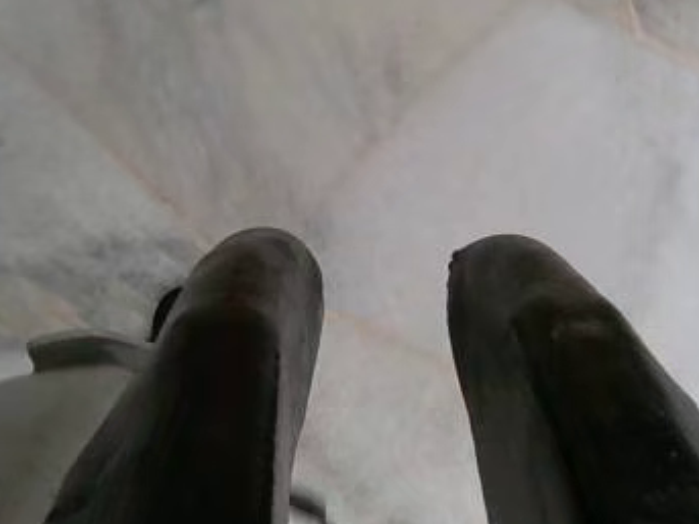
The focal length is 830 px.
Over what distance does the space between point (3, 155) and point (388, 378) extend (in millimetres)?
347

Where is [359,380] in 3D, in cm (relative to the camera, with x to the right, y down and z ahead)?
(0.8, 9.2, 65.1)

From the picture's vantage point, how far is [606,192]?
0.651 m

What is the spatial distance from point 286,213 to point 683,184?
31.7cm

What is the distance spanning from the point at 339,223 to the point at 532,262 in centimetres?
55.7

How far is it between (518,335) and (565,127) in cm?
60.4

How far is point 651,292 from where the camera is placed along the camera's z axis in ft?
2.162

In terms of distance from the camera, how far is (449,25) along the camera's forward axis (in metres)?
0.637

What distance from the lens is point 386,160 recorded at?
64.3 centimetres

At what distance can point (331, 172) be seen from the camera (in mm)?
642

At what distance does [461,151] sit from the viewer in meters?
0.644

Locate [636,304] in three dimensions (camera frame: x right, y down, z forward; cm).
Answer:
(23.0, 3.3, 66.0)

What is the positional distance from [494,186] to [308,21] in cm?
19.4

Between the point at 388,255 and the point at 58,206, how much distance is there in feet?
0.853

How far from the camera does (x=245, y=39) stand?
2.085 feet

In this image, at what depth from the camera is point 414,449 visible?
656mm

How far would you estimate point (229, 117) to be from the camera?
2.095 ft

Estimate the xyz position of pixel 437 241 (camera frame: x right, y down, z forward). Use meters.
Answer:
(0.069, -0.017, 0.648)
